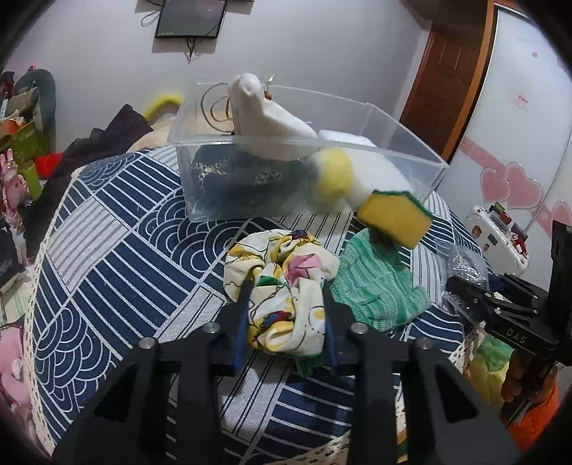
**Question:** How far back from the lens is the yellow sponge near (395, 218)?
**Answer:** Approx. 13.4 cm.

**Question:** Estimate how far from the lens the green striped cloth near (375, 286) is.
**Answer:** Approx. 13.2 cm.

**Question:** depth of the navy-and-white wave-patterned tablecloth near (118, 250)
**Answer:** Approx. 12.6 cm.

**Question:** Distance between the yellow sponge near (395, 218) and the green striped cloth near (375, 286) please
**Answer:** Approx. 4.7 cm.

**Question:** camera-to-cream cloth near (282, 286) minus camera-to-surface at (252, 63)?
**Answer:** Approx. -105.8 cm.

